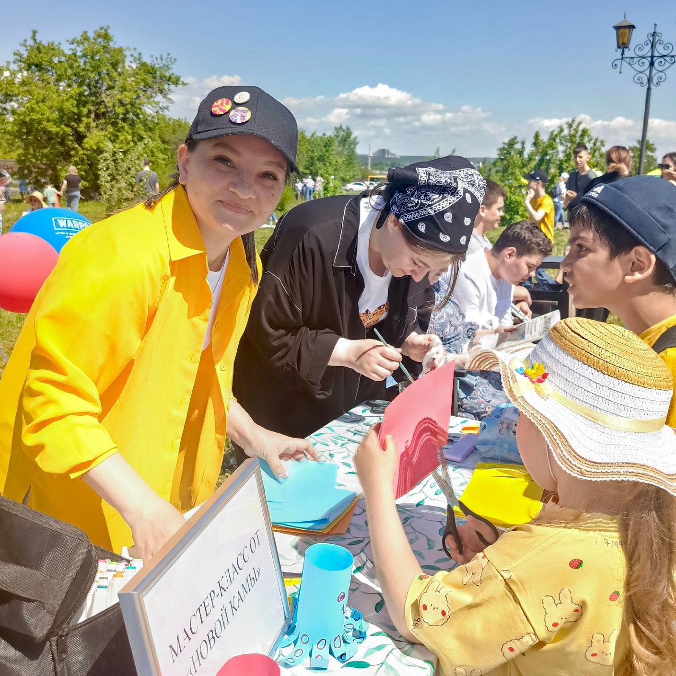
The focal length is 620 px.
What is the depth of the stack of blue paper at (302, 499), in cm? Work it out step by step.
Opposite edges: (265, 493), (356, 493)
Actual size parallel to the image plane ≈ 24.1 cm
Size in the image = 356 - 265 = 91 px
Depth = focal length · actual size / size in the image = 620 · 24.1 / 91 = 164.2 cm
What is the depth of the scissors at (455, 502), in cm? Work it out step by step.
Opposite edges: (438, 452), (496, 538)
Actual size parallel to the image plane ≈ 24.0 cm
Size in the image = √((496 - 438)² + (538 - 452)²) = 104 px
Depth = focal length · actual size / size in the image = 620 · 24.0 / 104 = 143.1 cm
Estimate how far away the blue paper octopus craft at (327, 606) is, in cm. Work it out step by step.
Opposite edges: (346, 549), (311, 669)
Actual size parallel to the image plane ≈ 22.7 cm
Size in the image = √((346 - 311)² + (669 - 549)²) = 125 px
Depth = focal length · actual size / size in the image = 620 · 22.7 / 125 = 112.6 cm
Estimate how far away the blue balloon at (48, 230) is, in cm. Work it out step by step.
Opposite edges: (9, 231), (91, 223)
Actual size parallel to the image plane ≈ 34.4 cm
Size in the image = √((91 - 9)² + (231 - 223)²) = 82 px
Depth = focal length · actual size / size in the image = 620 · 34.4 / 82 = 260.1 cm
